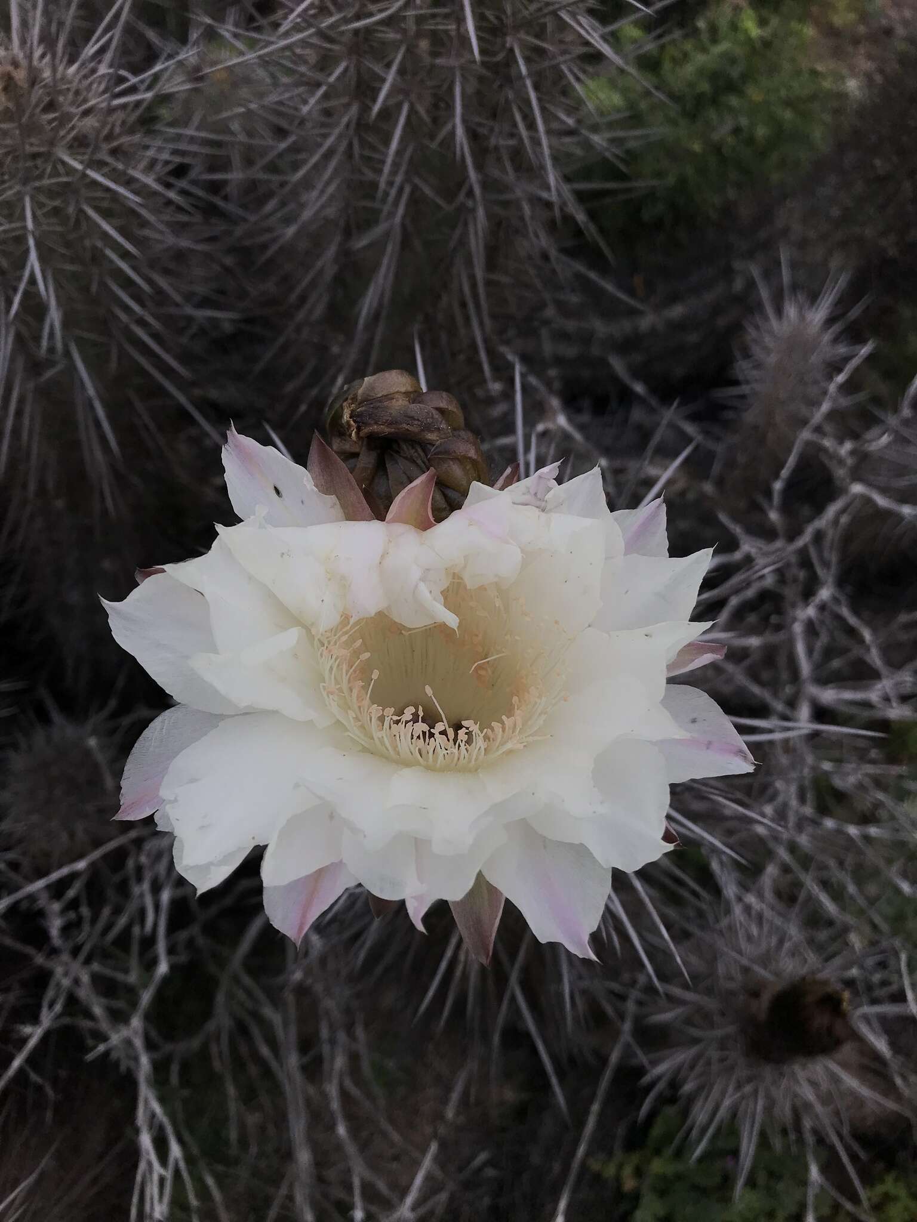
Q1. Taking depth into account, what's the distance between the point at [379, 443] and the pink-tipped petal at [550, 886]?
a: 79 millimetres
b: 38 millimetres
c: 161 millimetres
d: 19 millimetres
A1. a

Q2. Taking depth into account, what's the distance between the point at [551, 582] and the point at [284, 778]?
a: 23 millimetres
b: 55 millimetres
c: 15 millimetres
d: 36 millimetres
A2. b

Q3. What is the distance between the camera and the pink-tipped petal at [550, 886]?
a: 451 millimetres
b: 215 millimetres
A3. b

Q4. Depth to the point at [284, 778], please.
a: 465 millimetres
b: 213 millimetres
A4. b

